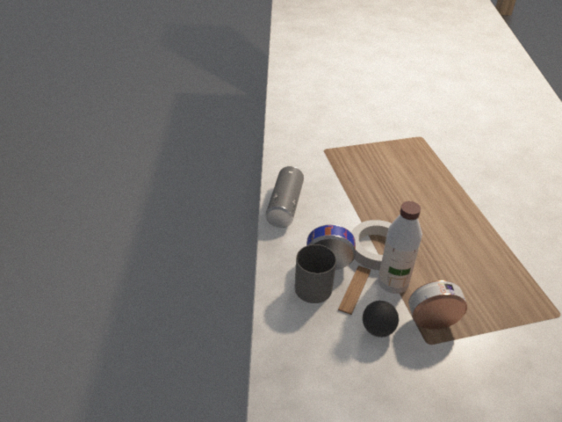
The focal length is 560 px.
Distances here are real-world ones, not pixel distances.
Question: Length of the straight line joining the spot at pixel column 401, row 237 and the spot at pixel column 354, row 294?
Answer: About 138 mm

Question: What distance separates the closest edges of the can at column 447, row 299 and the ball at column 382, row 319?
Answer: About 21 mm

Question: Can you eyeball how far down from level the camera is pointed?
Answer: About 42°

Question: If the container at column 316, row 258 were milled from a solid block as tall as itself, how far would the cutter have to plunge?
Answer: About 71 mm

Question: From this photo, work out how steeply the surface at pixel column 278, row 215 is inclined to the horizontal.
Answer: About 90°

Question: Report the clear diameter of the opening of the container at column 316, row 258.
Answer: About 63 mm

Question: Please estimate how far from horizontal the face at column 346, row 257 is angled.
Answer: About 90°

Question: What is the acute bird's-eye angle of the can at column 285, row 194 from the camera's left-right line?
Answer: About 79°

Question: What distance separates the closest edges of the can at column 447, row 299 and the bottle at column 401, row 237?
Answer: About 44 mm

